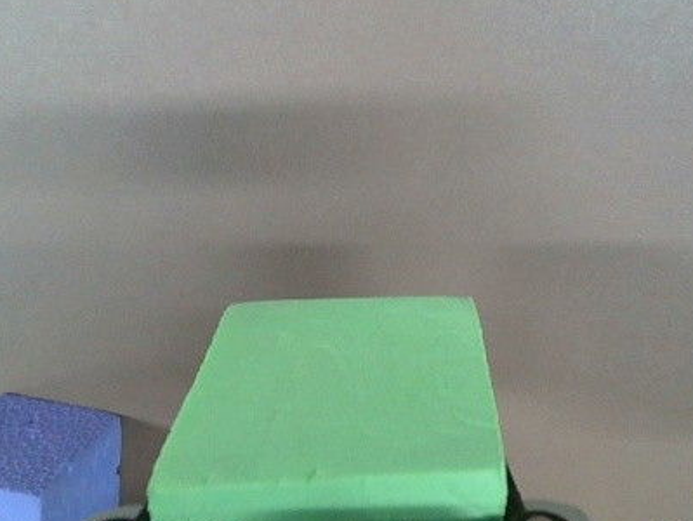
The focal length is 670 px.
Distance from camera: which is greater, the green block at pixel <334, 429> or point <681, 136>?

The farther one is point <681, 136>.

